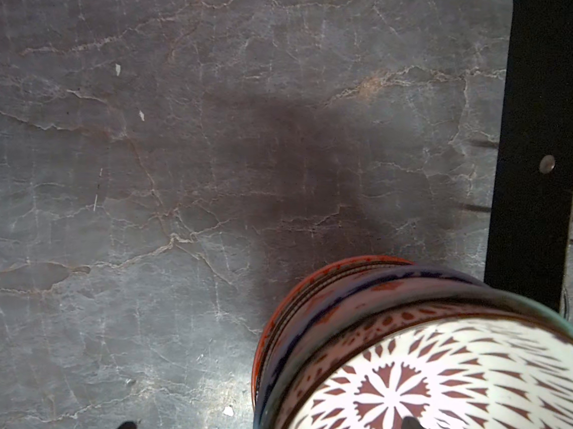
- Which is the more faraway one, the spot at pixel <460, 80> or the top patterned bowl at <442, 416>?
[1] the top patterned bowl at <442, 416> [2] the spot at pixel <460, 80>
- 2
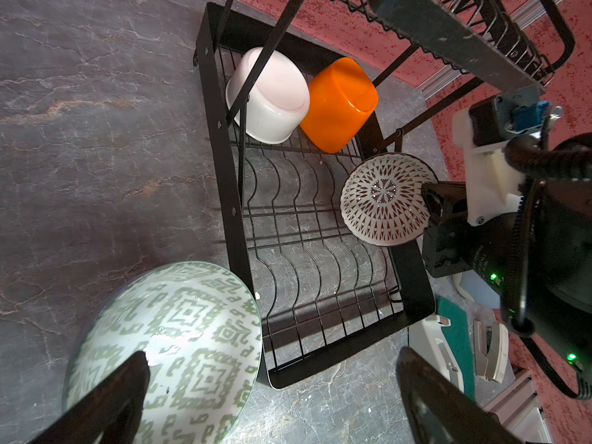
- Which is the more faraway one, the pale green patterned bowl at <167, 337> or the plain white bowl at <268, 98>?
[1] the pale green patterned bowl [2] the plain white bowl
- 2
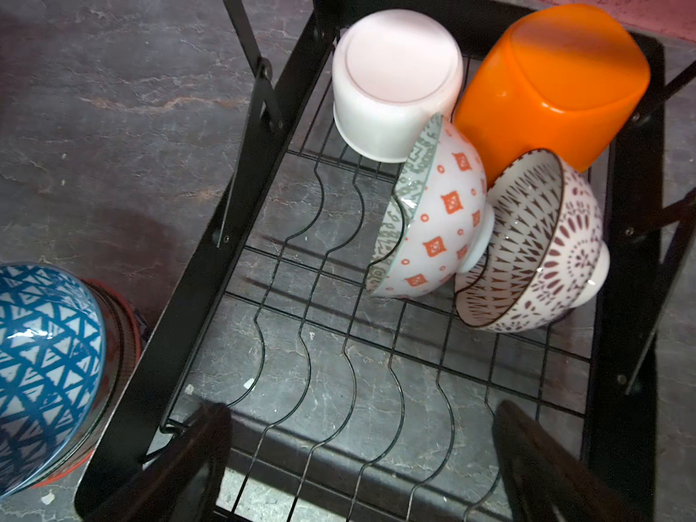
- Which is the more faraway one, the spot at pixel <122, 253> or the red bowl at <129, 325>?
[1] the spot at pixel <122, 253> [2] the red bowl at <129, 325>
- 1
